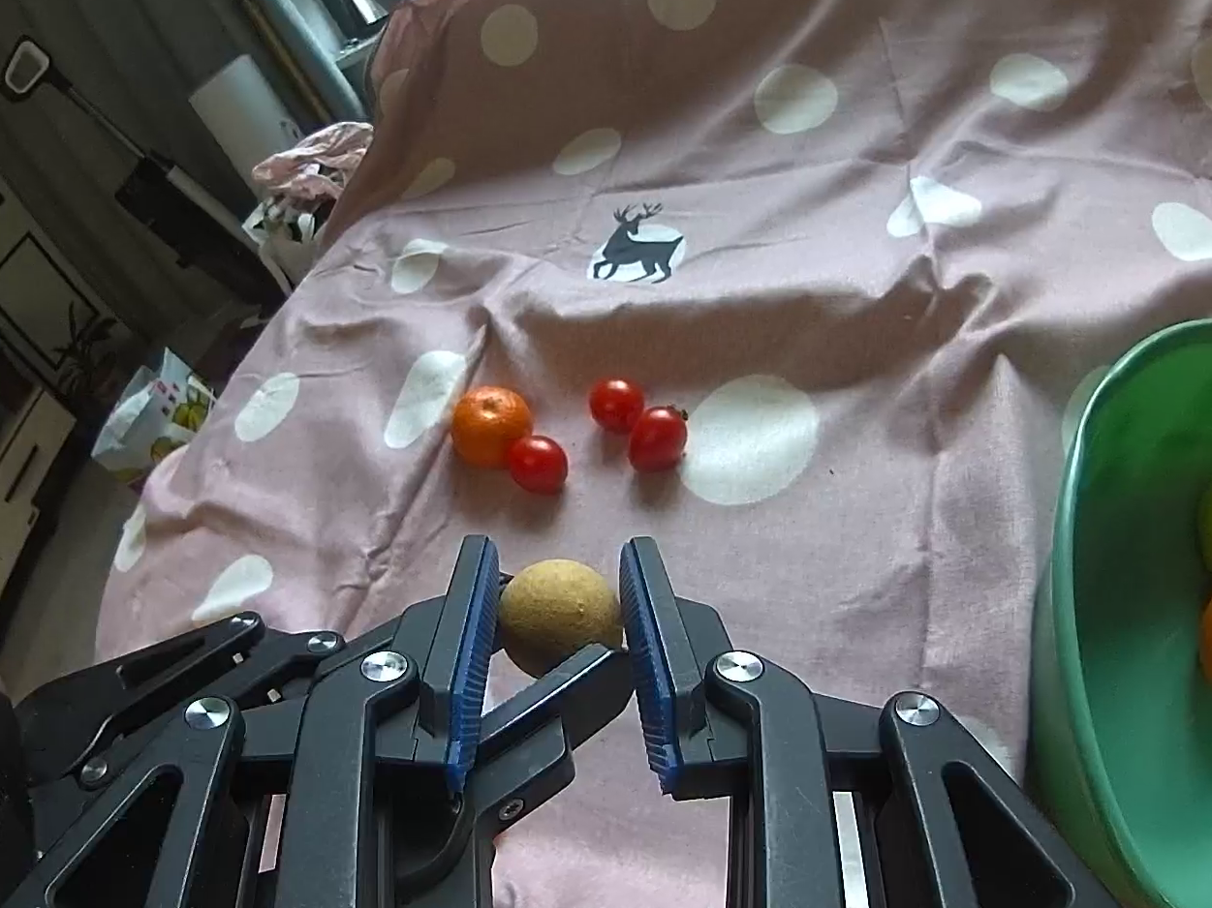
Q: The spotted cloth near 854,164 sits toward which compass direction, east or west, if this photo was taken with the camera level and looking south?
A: West
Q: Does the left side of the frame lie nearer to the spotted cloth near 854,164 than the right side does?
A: No
